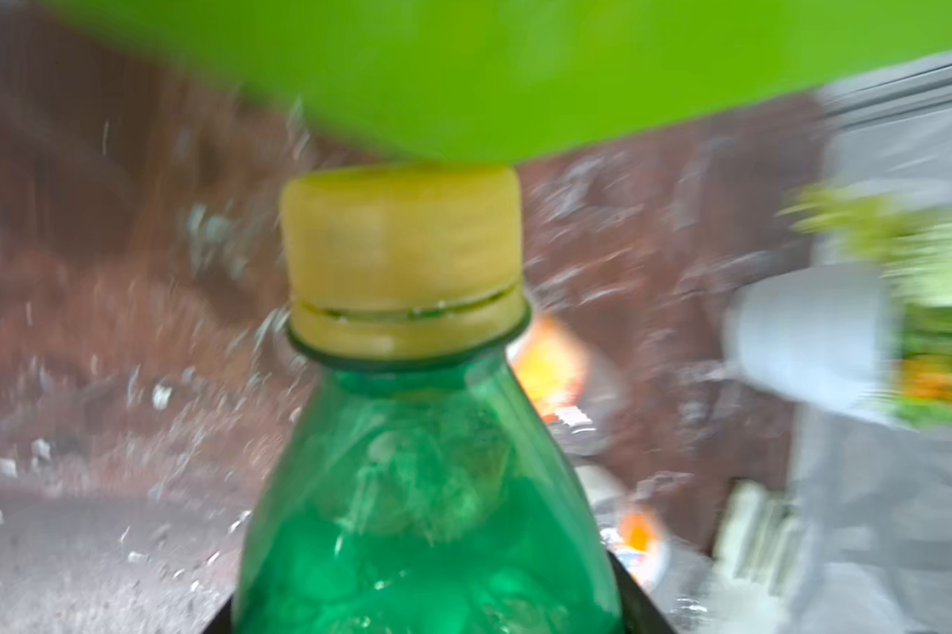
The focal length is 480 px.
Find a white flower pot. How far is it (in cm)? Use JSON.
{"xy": [814, 322], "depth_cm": 37.5}
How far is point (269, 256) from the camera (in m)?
0.226
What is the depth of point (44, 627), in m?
0.185
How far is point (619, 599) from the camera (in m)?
0.064
